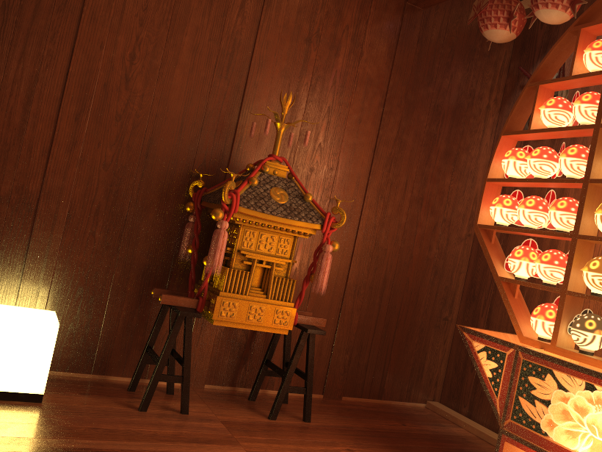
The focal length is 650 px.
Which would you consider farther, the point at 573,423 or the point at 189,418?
the point at 189,418

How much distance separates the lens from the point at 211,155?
10.8 ft

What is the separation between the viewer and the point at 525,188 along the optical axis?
364 cm

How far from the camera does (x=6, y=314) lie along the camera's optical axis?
2.64 meters

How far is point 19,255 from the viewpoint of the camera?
2.98 m

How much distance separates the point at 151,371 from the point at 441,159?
2014mm

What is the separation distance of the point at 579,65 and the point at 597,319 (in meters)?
1.08

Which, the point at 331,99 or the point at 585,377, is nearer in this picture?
the point at 585,377

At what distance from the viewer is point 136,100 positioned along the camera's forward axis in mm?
3127

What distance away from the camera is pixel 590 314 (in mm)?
2352

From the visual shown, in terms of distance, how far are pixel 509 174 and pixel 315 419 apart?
1489 millimetres

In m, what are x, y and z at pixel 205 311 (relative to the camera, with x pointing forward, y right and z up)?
(2.94, -0.43, -0.38)

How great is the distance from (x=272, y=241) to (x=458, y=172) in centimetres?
148

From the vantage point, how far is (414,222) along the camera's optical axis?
149 inches

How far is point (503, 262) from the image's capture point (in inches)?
114

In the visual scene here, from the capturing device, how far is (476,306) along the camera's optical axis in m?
3.83

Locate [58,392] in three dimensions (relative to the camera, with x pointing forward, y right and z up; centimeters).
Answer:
(282, -102, -70)

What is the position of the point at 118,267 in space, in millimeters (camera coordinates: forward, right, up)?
(3149, -861, -195)

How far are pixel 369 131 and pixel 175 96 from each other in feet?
3.57

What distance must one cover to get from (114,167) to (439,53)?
196cm

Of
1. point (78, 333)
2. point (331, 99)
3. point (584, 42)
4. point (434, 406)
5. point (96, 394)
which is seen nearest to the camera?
point (584, 42)

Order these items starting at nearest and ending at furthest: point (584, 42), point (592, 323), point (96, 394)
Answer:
1. point (592, 323)
2. point (584, 42)
3. point (96, 394)

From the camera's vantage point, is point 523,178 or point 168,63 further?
point 168,63
